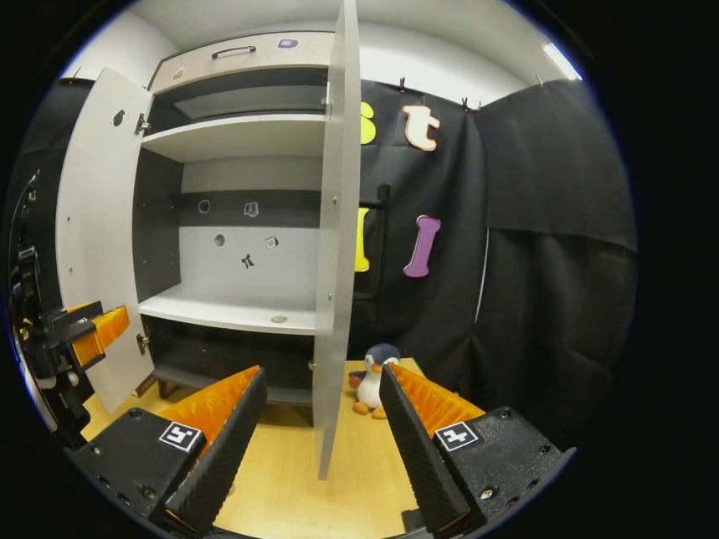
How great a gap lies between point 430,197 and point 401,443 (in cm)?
110.0

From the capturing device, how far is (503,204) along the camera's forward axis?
0.996 metres

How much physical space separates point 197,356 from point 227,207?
467 millimetres

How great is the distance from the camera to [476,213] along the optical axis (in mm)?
1096

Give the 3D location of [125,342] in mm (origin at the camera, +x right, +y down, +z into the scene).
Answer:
(-497, 175, 336)

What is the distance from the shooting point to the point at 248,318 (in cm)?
43.6

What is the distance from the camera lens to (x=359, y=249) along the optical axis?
3.267ft

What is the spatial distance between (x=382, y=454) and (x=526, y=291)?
90.0cm

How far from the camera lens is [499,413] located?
0.244 ft

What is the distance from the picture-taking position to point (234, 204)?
0.591 m

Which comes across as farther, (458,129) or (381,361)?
(458,129)

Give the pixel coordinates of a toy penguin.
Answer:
[374,379]

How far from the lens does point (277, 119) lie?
14.16 inches

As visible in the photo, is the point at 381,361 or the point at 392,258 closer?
the point at 381,361

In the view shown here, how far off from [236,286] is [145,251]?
284mm

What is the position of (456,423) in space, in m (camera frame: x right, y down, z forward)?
(0.046, 0.072, 0.082)

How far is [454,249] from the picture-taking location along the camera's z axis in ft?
3.646

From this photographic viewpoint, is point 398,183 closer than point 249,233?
No
